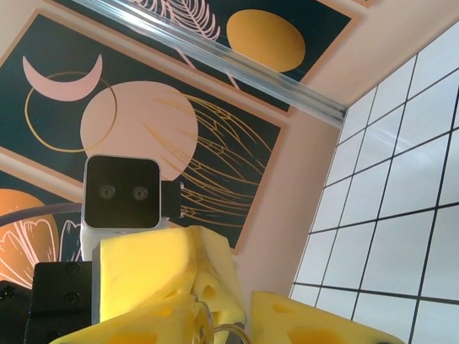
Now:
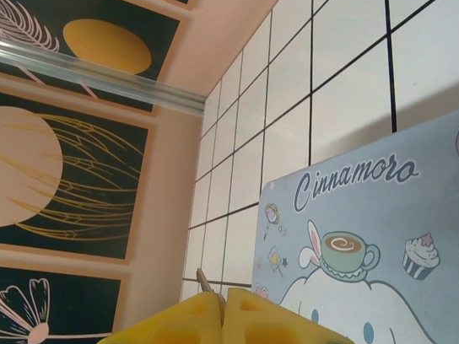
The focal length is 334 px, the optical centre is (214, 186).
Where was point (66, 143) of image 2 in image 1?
[203, 126]
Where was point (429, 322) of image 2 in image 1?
out of view
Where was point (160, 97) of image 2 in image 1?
[300, 99]
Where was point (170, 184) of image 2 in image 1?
[293, 186]
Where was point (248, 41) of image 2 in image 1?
[426, 45]
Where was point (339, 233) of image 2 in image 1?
out of view
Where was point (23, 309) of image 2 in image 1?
hidden
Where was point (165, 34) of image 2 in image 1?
[329, 32]
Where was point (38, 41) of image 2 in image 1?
[201, 28]
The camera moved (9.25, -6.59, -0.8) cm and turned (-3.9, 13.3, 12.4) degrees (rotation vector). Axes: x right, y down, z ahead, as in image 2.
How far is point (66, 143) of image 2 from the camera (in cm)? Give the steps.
Match in image 1: (203, 126)
Lens distortion: small
Without the rotation = (203, 126) rotated by (3.9, -13.3, -12.4) degrees = (107, 112)
Parallax in x = 107 − 66 = 41 px
Pixels from centre = 107 − 214 = -107 px
Depth = (focal length × move right − pixels from centre × move ahead) / parallax = (334 × 9.25 − (-107) × (-0.8)) / 41 = (3089.5 − 85.6) / 41 = 3003.9 / 41 = 73.3 cm
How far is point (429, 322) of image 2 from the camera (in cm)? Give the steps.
Match in image 1: out of view, so can't triangulate
Depth by eye ≈ 11.1 cm
